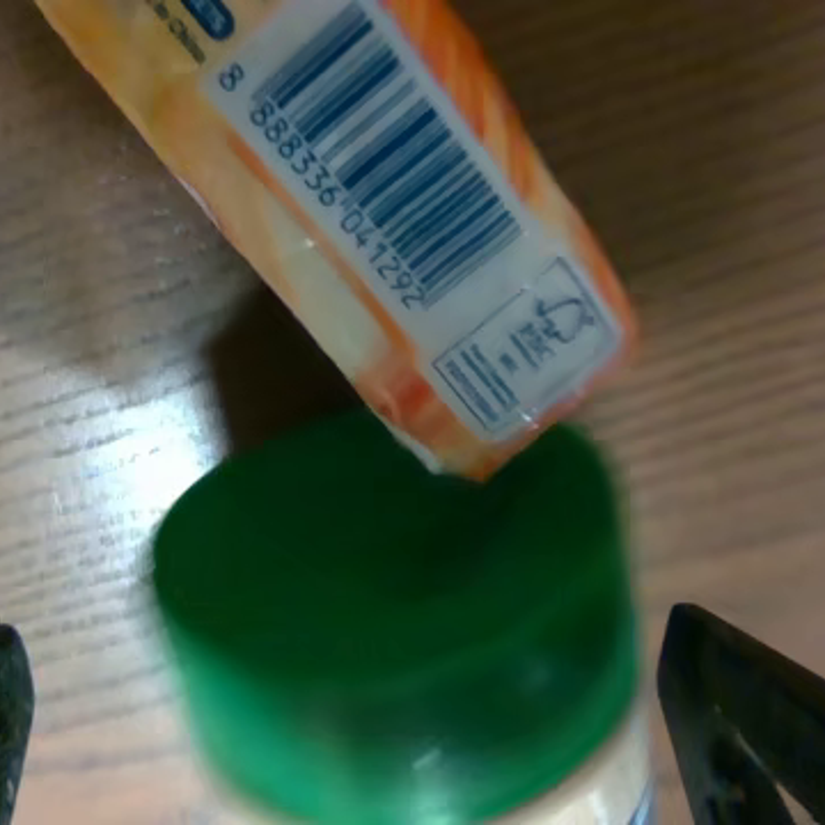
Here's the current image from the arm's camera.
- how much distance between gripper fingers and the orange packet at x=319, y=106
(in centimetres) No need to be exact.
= 7
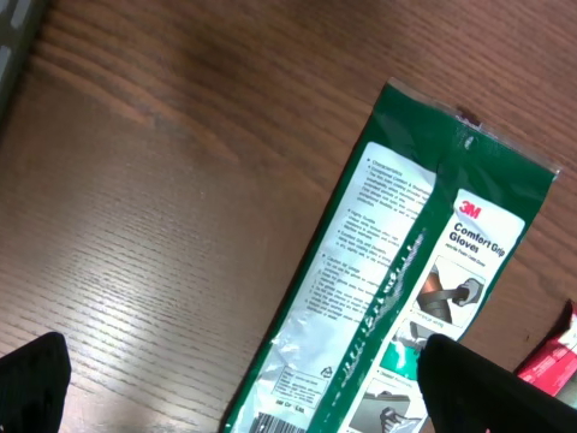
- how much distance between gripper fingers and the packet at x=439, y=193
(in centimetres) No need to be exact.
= 21
